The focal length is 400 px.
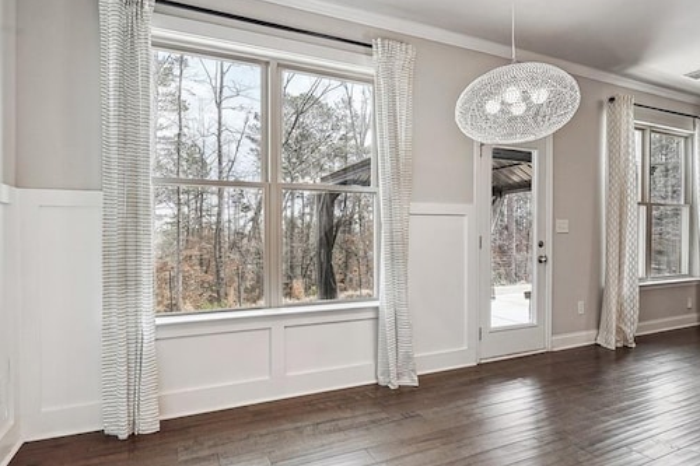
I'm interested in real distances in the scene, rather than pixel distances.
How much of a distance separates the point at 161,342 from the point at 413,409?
166 centimetres

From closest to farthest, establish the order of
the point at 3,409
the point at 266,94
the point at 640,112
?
the point at 3,409, the point at 266,94, the point at 640,112

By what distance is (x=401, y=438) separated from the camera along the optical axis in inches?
89.4

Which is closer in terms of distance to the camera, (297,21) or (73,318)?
(73,318)

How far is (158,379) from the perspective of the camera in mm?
2397

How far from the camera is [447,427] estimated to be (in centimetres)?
242

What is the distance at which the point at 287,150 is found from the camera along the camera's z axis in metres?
2.91

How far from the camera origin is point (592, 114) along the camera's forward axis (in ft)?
14.4

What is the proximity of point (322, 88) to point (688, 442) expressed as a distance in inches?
123

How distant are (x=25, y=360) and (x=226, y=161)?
1.63m

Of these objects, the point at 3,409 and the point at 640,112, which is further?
the point at 640,112

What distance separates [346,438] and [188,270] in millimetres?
1426

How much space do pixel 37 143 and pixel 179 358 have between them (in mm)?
1488

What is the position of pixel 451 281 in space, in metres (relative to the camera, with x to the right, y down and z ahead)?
(0.84, 0.42, 3.48)

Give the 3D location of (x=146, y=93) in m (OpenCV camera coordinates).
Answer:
(-1.18, -0.81, 2.27)

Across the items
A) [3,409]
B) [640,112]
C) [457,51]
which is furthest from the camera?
[640,112]

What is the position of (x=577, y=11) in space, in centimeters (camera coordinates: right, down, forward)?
(169, -166, 318)

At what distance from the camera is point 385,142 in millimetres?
3021

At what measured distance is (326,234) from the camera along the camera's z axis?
305 centimetres

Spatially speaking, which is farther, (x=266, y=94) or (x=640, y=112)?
(x=640, y=112)

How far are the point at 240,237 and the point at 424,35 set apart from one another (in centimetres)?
219

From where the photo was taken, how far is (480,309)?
3667 mm

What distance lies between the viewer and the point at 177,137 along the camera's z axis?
258 cm
